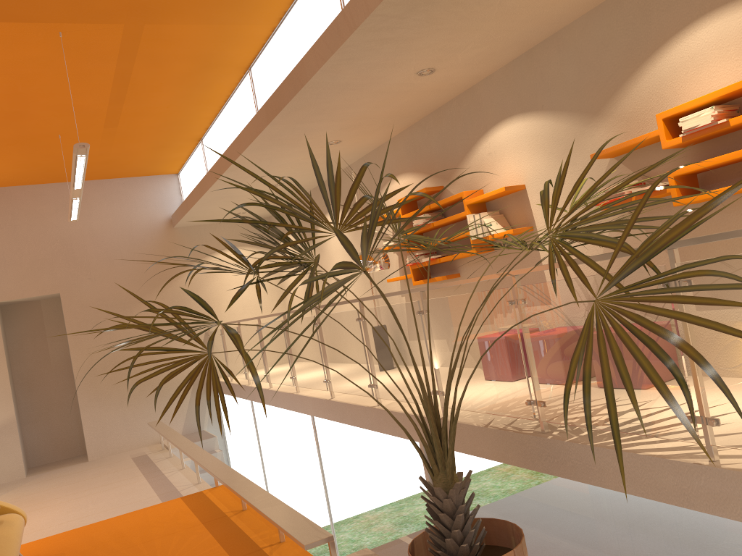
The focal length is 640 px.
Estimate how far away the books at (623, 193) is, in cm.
433.9
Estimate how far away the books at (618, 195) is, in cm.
434.6
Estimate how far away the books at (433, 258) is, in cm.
648.3
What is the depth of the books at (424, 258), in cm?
674.1
